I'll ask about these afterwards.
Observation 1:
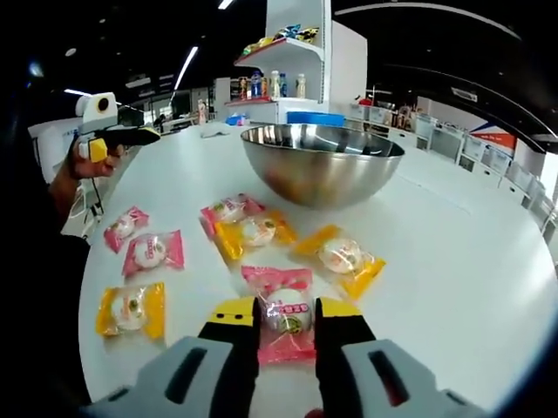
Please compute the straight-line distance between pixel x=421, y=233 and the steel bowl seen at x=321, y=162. Best guess: 16.6 centimetres.
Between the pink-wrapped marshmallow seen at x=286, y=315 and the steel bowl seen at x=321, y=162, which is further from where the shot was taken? The steel bowl sits farther back.
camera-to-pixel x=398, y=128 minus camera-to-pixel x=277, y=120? by 98.9 centimetres
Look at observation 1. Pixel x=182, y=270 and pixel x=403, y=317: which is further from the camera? Pixel x=182, y=270 is further away.
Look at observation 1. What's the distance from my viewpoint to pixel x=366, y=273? About 13.0 centimetres.
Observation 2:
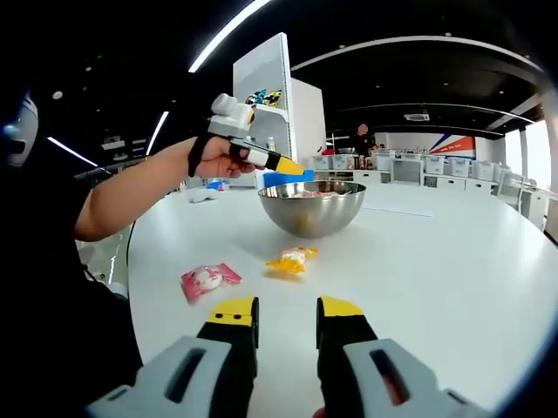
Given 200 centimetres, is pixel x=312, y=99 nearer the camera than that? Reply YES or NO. NO
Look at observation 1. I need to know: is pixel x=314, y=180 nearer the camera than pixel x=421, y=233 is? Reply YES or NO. YES
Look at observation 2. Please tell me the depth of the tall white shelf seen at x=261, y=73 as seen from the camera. I'd estimate 126.1 centimetres.
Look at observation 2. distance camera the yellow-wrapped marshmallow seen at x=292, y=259 Looks like 23.3 centimetres.
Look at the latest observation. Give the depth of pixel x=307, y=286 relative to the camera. Close to 20.2 centimetres.
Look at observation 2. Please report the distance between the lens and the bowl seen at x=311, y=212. Maybe 26.0 centimetres.
